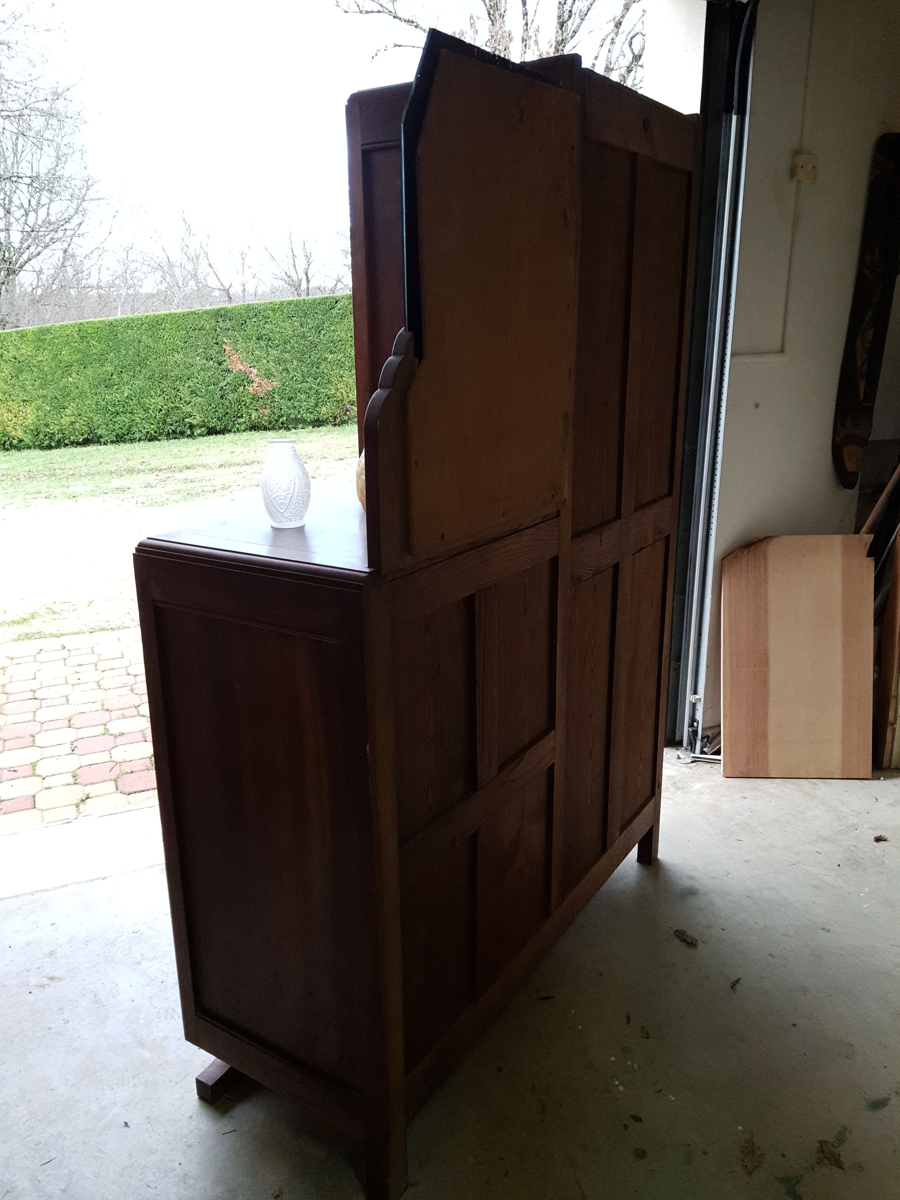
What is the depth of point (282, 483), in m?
1.518
